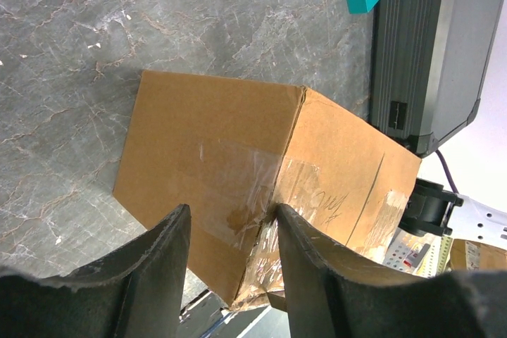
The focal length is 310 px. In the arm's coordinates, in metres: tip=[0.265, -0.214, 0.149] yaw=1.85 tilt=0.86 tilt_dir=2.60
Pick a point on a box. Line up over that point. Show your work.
Box: pixel (241, 146)
Going straight down, the gripper lands at: (227, 205)
Gap right in the image ≈ 0.013 m
Gap up in the image ≈ 0.026 m
Image right, in the arm's axes = (cos(yaw), sin(yaw)) = (cos(1.85), sin(1.85)) = (-0.276, 0.961)
Image up, in the arm's axes = (-sin(yaw), cos(yaw)) = (-0.961, -0.276)
Move = gap right × image right + gap up × image up = 0.013 × (-0.276, 0.961) + 0.026 × (-0.961, -0.276) = (-0.029, 0.005) m
Target = tip + move = (0.265, -0.214) + (-0.029, 0.005) = (0.236, -0.209) m
Distance to move = √((-0.029)² + 0.005²) = 0.029 m
Lined up before moving (within 0.02 m)? 0.029 ≥ 0.02, so no
